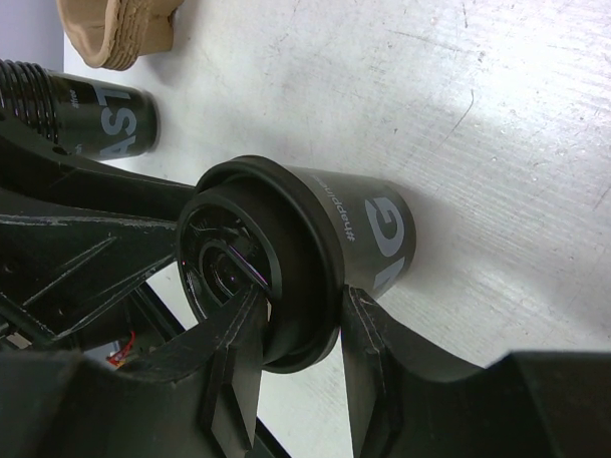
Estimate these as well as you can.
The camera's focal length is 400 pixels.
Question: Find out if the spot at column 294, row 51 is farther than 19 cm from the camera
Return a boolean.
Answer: true

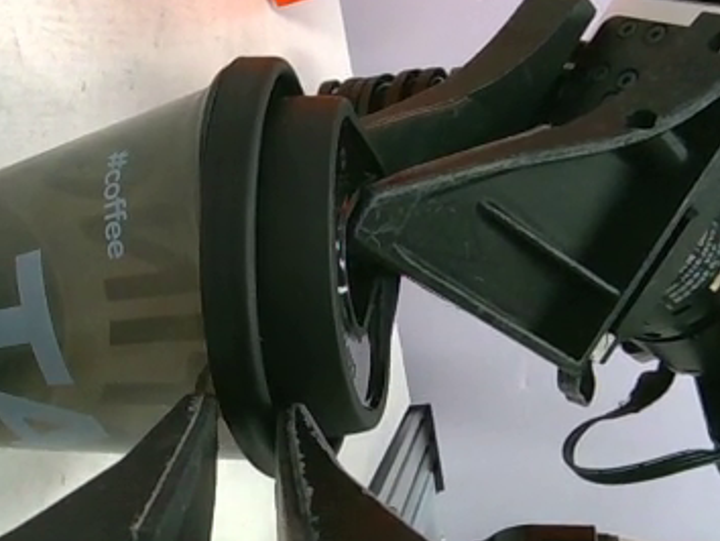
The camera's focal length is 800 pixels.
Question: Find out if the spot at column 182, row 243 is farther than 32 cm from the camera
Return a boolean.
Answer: false

